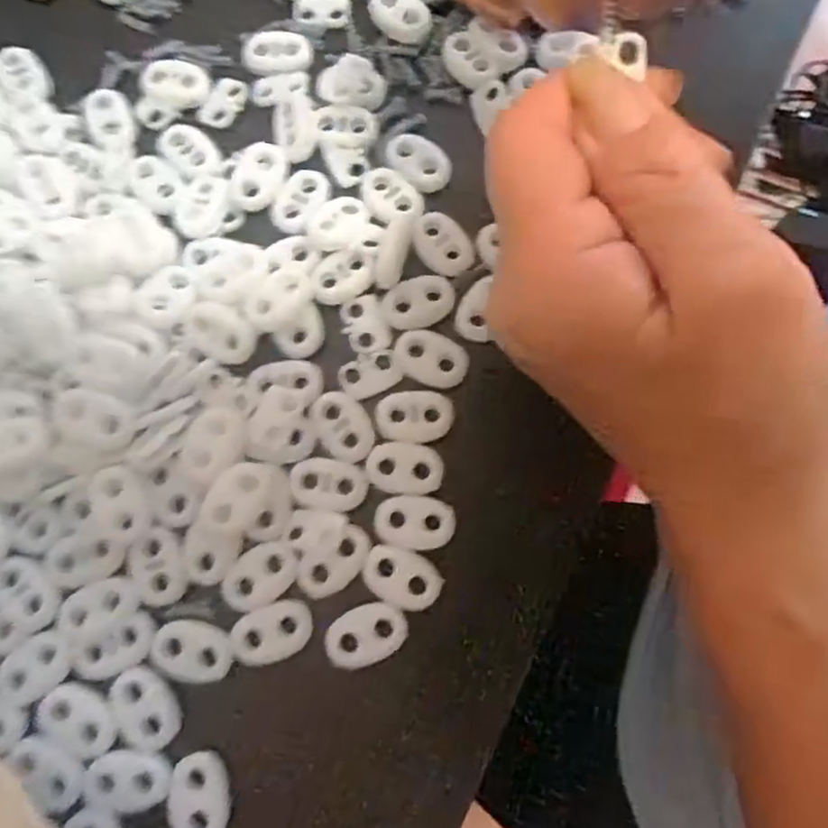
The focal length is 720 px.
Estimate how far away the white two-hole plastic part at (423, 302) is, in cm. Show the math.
Opposite edges: (381, 302), (455, 302)
Actual size ≈ 2.3 cm
Apparent size = 455 - 381 = 74 px
Depth = focal length × actual size / apparent size = 720 × 2.3 / 74 = 22.4 cm
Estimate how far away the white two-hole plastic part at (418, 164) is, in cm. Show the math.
Opposite edges: (391, 139), (447, 184)
Actual size ≈ 2.3 cm
Apparent size = √((447 - 391)² + (184 - 139)²) = 72 px
Depth = focal length × actual size / apparent size = 720 × 2.3 / 72 = 23.0 cm
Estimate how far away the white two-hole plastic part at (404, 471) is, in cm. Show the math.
Opposite edges: (365, 465), (443, 473)
Actual size ≈ 2.3 cm
Apparent size = √((443 - 365)² + (473 - 465)²) = 78 px
Depth = focal length × actual size / apparent size = 720 × 2.3 / 78 = 21.2 cm
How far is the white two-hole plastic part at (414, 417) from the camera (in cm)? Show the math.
Opposite edges: (374, 417), (454, 417)
Actual size ≈ 2.4 cm
Apparent size = 454 - 374 = 80 px
Depth = focal length × actual size / apparent size = 720 × 2.4 / 80 = 21.6 cm
